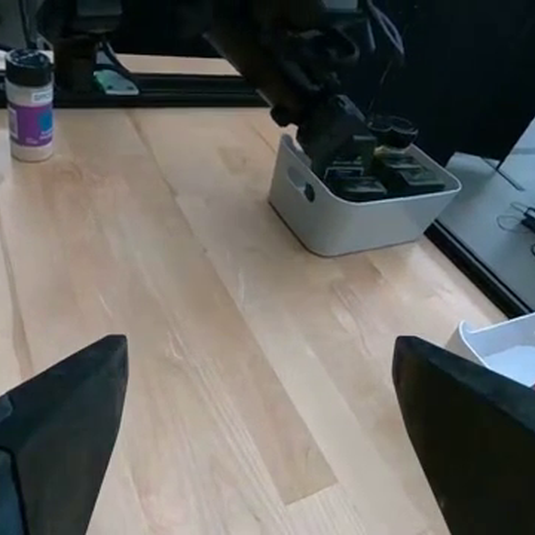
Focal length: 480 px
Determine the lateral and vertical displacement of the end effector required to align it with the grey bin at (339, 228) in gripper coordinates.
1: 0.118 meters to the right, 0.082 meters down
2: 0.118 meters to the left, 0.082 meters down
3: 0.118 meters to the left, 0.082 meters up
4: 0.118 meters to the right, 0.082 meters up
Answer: 1
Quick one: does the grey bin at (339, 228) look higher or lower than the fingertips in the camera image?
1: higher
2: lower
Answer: 1
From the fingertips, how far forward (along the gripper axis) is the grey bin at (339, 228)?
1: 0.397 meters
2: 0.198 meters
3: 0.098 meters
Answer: 1
